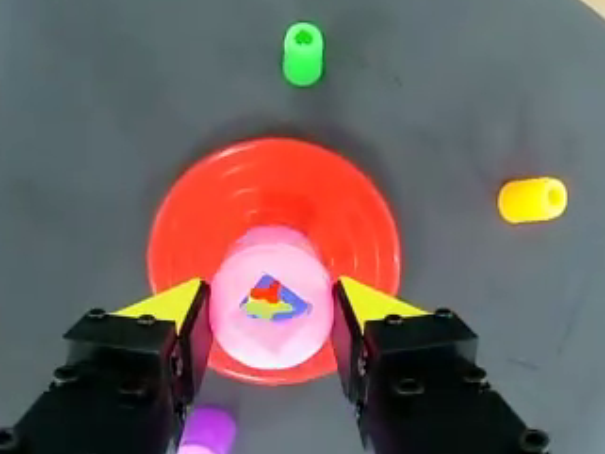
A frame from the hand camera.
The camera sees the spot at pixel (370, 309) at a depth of 10.0 centimetres.
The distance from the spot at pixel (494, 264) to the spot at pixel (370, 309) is 22.7 centimetres.
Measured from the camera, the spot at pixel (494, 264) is 28.5 centimetres away.
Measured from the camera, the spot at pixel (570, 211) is 28.6 centimetres away.
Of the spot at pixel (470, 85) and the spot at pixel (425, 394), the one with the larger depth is the spot at pixel (470, 85).
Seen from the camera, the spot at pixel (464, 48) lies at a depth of 27.8 centimetres.
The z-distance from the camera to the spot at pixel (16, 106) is 26.7 centimetres.
